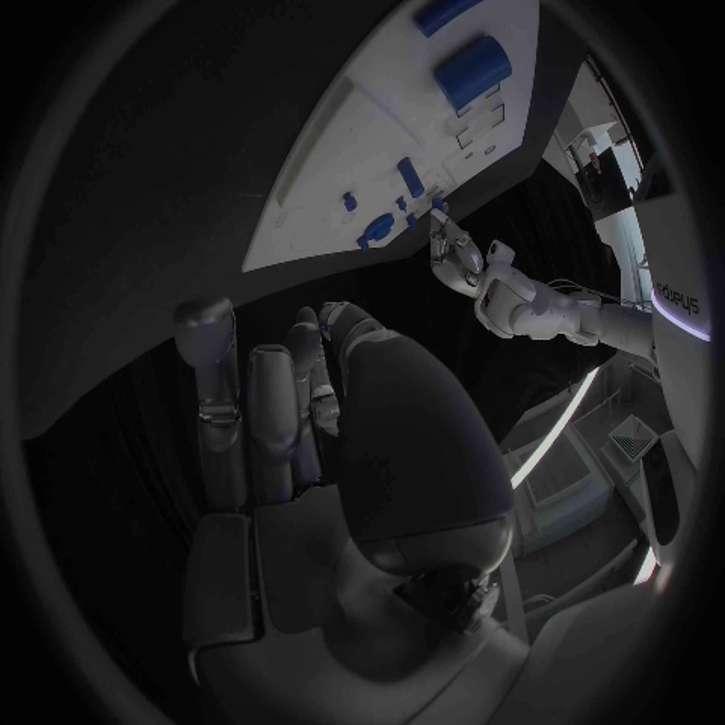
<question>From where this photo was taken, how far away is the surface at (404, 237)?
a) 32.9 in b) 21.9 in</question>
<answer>b) 21.9 in</answer>
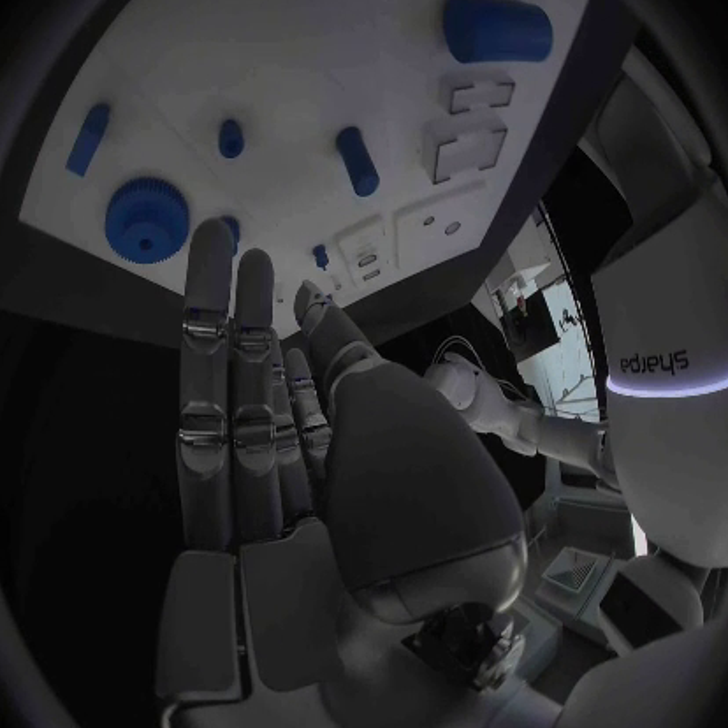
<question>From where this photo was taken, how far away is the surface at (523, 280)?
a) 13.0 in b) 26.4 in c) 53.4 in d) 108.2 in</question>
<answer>c) 53.4 in</answer>
